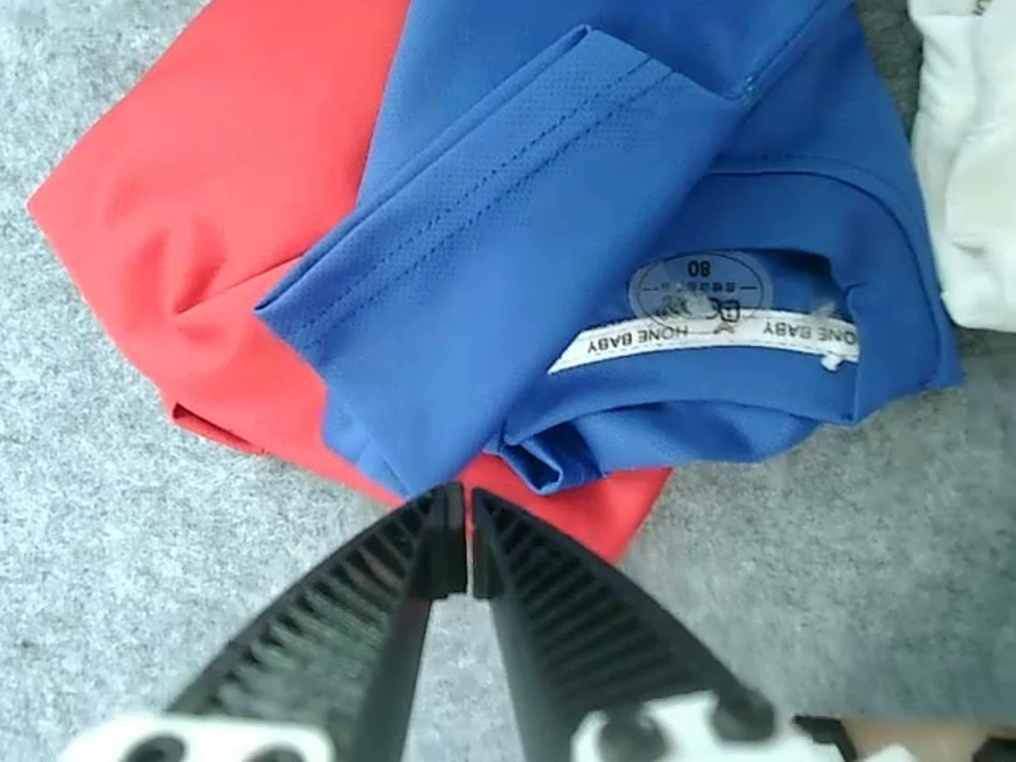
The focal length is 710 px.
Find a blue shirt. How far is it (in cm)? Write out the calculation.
Location: (635, 157)
Opposite edges: (315, 246), (929, 246)
Apparent size = 929 - 315 = 614 px
True size ~ 15.2 cm
Depth = focal length * true size / apparent size = 710 * 15.2 / 614 = 17.6 cm
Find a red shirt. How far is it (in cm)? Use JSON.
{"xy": [191, 240], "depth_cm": 20.1}
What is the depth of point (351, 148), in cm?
18.6
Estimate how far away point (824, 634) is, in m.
0.214
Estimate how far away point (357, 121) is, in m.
0.185
